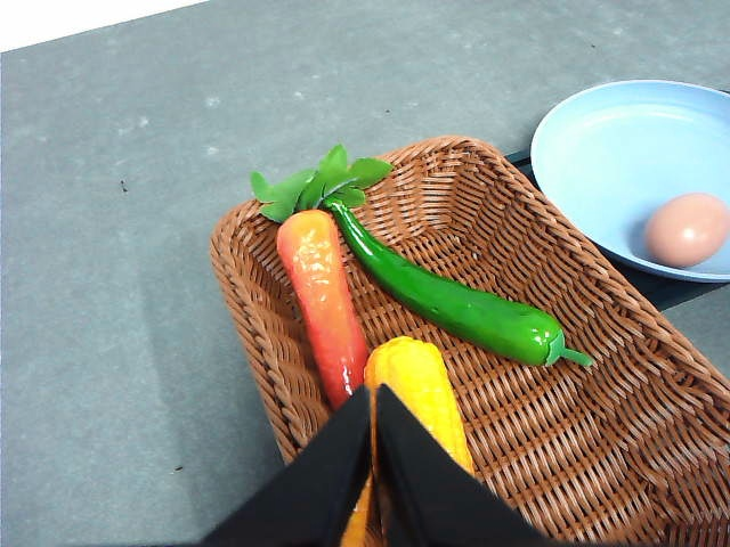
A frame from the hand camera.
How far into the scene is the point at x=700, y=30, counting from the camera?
roughly 0.548 m

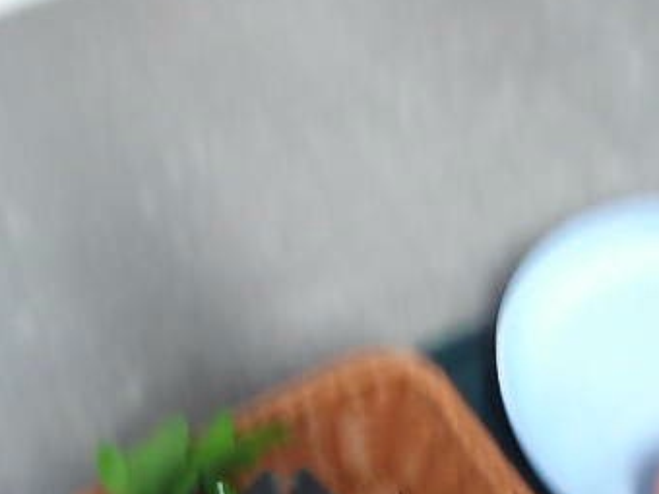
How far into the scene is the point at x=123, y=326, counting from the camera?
roughly 0.510 m

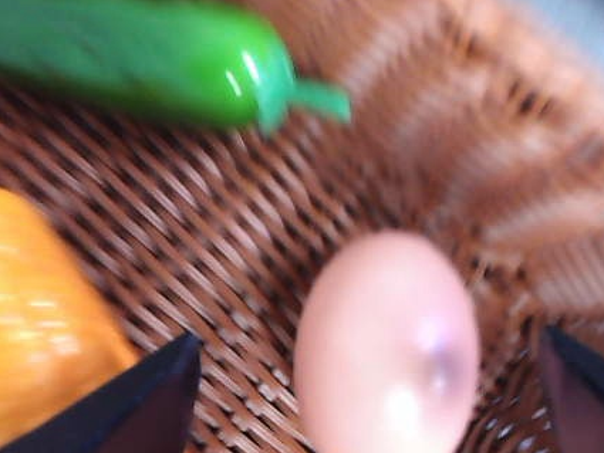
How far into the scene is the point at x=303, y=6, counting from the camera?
roughly 0.164 m

